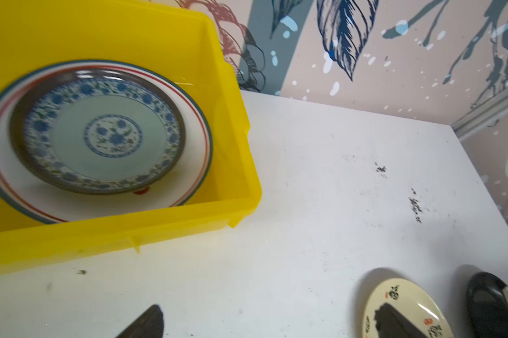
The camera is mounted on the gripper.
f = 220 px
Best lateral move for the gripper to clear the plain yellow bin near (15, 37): right.
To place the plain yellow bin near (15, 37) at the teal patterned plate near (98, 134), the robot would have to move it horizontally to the right in the image.
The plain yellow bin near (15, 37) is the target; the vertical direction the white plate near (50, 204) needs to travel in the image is up.
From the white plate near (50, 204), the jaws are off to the right as seen in the photo.
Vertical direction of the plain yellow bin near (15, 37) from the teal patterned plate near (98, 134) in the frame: up
